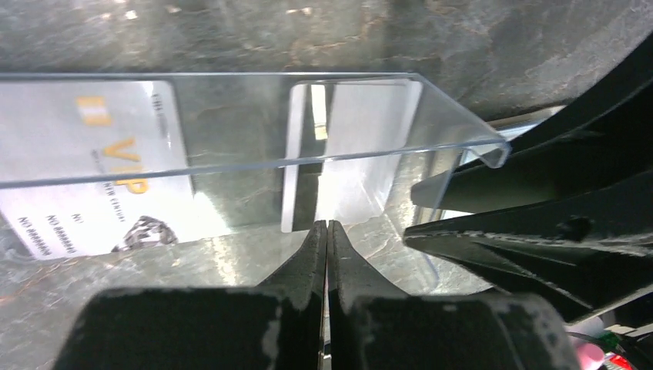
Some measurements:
<question>How far does the point at (73, 196) sit from the point at (444, 181) (inches)? Answer in a sentence.</question>
<answer>The estimated distance from the point at (73, 196) to the point at (444, 181) is 6.6 in.</answer>
<question>How far does the point at (341, 172) sit from the point at (267, 192) (inches)? Answer in a sentence.</question>
<answer>The estimated distance from the point at (341, 172) to the point at (267, 192) is 1.6 in.</answer>
<question>How far does the point at (600, 219) sit from the point at (124, 183) (inches)? Answer in a sentence.</question>
<answer>The estimated distance from the point at (600, 219) to the point at (124, 183) is 7.0 in.</answer>
<question>How much further away from here is the point at (341, 172) than the point at (337, 52) (inches)? Answer in a sentence.</question>
<answer>Compared with the point at (337, 52), the point at (341, 172) is farther from the lens by 1.6 in.</answer>
